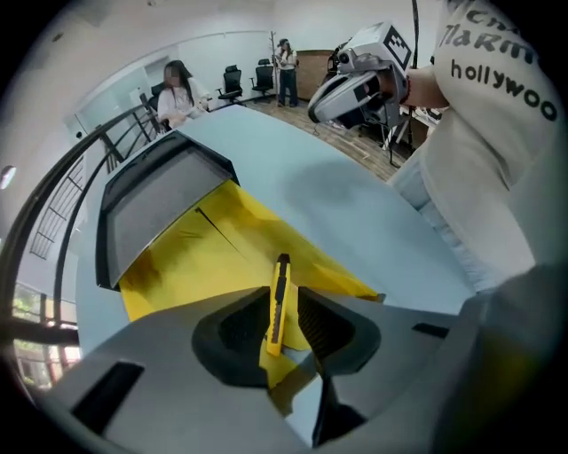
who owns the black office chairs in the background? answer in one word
unknown

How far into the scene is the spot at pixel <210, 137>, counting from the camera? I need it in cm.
~32.4 cm

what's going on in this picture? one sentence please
a gripper is holding a yellow and black utility knife over a light blue table with a yellow sheet and a dark tray-like object on it, while a few people are around the room.

